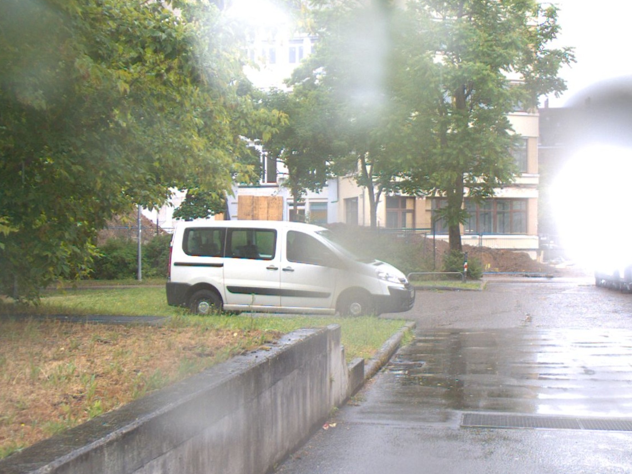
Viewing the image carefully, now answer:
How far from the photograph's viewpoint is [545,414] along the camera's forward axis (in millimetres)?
8299

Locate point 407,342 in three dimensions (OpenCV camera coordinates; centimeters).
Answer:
(143, 158, 1397)

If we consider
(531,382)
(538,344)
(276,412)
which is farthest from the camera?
(538,344)

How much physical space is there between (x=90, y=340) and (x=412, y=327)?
8916 millimetres

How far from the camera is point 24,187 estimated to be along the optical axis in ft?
25.9

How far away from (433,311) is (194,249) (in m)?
5.34

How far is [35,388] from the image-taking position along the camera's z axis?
15.1 feet

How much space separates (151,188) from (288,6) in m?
2.93

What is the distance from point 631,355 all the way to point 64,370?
919 cm

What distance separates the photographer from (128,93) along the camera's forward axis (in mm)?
7830

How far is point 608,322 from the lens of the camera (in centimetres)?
1626

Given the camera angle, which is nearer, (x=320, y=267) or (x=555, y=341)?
(x=555, y=341)

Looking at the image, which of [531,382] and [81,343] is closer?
[81,343]

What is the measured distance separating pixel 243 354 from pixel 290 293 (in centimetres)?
1094

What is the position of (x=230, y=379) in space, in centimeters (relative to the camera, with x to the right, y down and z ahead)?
(-49, 78, 513)

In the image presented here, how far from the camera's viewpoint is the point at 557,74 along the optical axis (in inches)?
1321

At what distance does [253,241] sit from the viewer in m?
18.9

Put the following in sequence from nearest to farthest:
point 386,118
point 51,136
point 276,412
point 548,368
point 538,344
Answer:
point 276,412
point 51,136
point 548,368
point 538,344
point 386,118

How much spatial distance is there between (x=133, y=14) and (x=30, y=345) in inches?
135

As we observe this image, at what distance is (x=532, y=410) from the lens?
8.40 metres

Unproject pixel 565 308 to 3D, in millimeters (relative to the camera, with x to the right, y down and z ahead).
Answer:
(5346, 1461, 19090)

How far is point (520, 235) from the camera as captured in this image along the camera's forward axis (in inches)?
2524

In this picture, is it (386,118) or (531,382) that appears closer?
(531,382)
